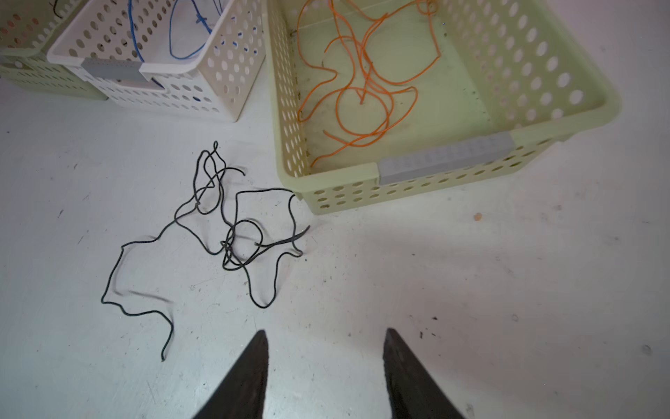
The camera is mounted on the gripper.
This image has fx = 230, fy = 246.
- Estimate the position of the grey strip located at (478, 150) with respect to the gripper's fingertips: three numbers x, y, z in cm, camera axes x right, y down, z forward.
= (9.5, -8.3, 4.6)
